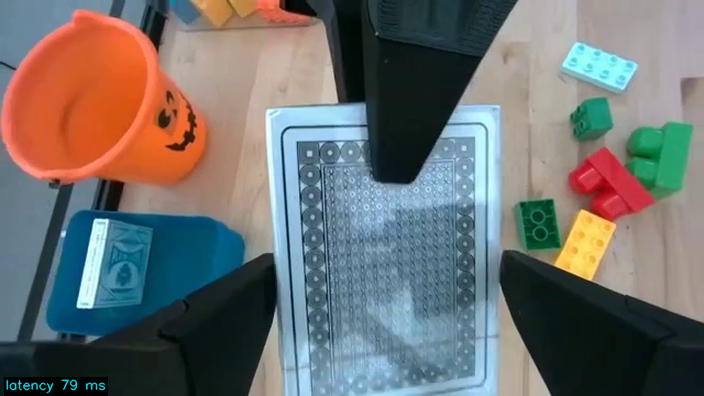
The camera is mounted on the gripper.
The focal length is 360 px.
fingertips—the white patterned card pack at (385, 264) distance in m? 0.008 meters away.
